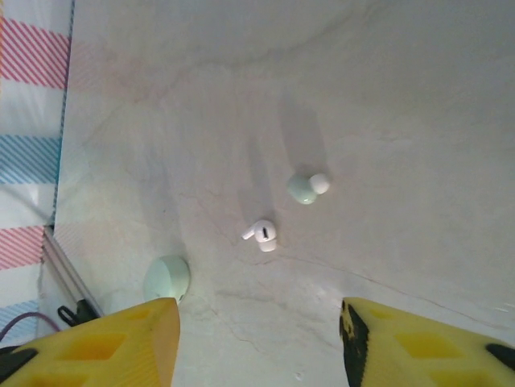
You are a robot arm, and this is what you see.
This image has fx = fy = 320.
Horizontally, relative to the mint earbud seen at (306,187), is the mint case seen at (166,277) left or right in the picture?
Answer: Left.
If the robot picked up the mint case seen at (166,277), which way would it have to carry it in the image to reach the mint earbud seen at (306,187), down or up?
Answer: Up.
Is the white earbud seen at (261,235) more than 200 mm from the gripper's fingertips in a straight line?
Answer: Nope.
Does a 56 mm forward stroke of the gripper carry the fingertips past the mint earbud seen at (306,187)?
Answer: Nope.
